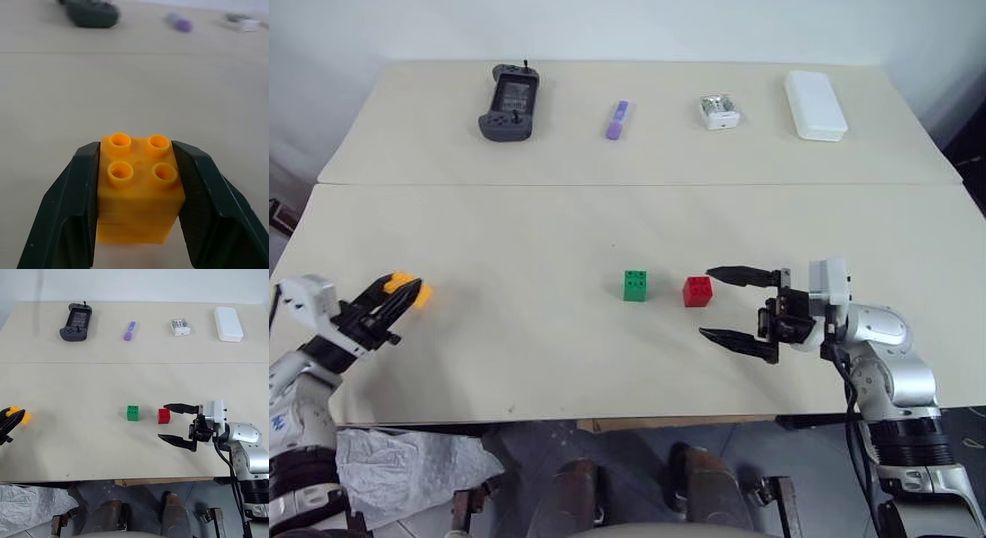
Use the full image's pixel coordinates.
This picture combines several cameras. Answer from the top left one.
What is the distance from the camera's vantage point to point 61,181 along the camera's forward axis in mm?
67

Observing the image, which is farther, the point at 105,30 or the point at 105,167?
the point at 105,30

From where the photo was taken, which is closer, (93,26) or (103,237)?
(103,237)

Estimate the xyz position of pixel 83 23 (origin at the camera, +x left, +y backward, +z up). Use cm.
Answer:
(8.1, -34.5, 17.7)

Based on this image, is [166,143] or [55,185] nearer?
[55,185]

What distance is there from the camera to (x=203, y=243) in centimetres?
6.6

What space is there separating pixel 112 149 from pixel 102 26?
1.071 feet

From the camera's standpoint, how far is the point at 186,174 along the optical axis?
0.078 m

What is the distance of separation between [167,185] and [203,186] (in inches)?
0.53

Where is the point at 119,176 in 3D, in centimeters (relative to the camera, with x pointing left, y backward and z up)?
(0.6, -8.0, -1.5)

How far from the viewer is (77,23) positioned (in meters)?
0.348

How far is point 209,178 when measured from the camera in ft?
0.225

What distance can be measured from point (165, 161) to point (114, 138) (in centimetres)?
2.2

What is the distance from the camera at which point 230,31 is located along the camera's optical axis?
19.32 inches

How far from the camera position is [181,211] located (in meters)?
0.081

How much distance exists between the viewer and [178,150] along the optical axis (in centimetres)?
8.9

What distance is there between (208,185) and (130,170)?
0.026 m
